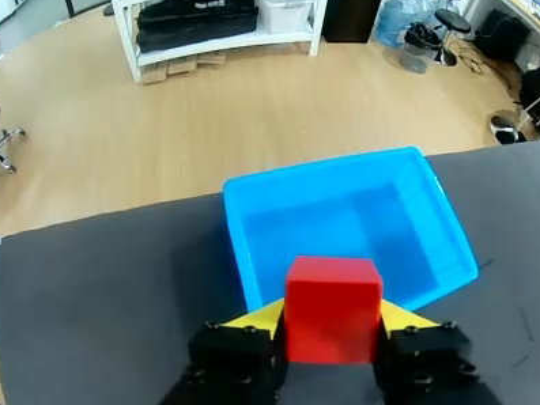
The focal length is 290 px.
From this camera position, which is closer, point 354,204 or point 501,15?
point 354,204

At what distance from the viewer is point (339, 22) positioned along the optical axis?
1.544 meters

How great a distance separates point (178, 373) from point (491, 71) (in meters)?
2.781

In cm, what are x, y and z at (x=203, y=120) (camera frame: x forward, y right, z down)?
(137.3, -34.6, -40.3)

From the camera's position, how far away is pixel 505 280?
0.943 feet

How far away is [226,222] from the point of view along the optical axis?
33.7cm

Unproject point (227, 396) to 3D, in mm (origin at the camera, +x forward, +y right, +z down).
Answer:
(64, -14, 51)

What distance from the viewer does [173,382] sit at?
0.251 metres

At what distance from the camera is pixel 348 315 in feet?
0.306

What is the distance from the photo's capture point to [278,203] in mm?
318

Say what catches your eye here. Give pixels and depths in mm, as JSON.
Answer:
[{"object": "red cube", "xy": [332, 299], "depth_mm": 94}, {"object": "blue plastic box", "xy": [358, 218], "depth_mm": 332}]

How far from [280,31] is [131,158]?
1080 millimetres

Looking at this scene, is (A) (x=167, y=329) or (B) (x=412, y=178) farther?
(B) (x=412, y=178)

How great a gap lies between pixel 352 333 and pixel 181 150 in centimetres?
131.5

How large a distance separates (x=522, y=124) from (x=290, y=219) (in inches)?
81.60

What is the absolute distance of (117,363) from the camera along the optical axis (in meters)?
0.254

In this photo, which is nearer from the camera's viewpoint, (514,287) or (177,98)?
(514,287)

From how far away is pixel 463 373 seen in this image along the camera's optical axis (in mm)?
57
